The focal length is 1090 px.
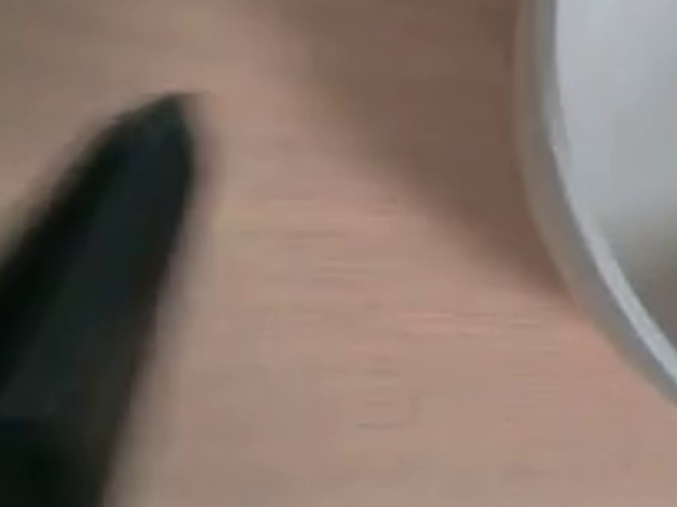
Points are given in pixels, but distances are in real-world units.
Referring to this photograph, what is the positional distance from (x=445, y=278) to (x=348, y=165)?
2.8 cm

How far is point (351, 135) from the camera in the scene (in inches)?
8.12

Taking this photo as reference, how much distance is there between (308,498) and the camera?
19.4 centimetres

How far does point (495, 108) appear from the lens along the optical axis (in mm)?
212

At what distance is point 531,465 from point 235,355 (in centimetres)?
5.8

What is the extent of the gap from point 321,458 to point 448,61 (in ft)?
0.260

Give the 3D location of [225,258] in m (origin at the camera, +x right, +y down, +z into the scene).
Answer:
(-0.019, 0.001, 0.199)

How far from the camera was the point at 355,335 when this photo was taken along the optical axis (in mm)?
200

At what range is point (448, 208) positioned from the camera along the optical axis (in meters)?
0.207

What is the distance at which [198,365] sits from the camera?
0.195 m

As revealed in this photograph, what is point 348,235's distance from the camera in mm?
203

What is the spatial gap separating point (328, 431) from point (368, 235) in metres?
0.036

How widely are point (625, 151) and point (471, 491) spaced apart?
0.241ft

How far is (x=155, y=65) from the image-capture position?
20.2 centimetres

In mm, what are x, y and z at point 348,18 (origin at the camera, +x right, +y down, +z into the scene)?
(2, -46, 210)

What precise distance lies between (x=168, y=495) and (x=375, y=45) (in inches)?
3.55

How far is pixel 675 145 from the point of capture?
0.216 m

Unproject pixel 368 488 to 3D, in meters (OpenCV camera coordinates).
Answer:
(0.006, 0.041, 0.196)
